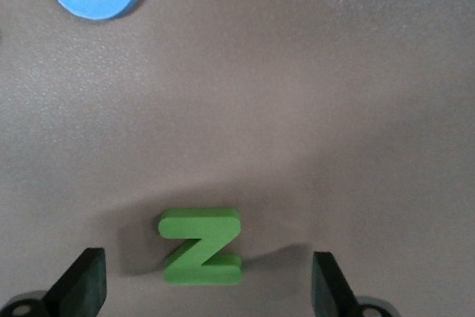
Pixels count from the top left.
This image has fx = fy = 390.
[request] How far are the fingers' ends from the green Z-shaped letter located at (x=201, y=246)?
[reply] ~22 millimeters.
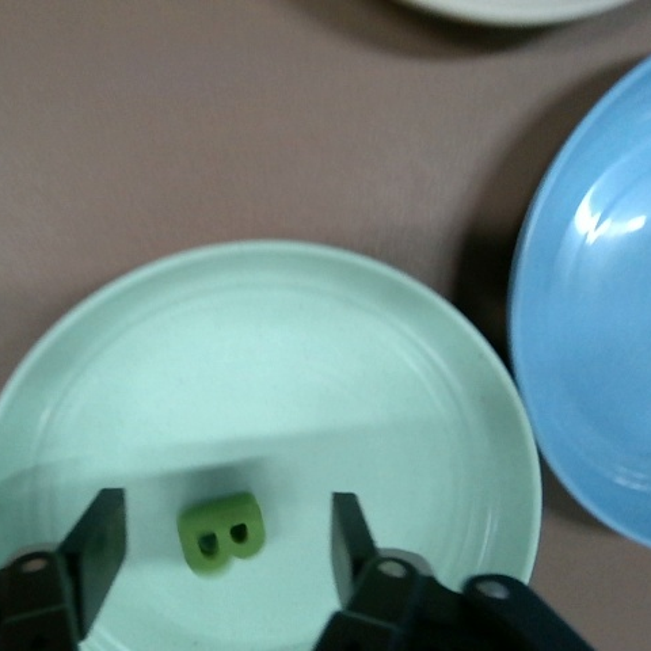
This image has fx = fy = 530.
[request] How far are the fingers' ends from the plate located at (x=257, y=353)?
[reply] ~59 millimeters.
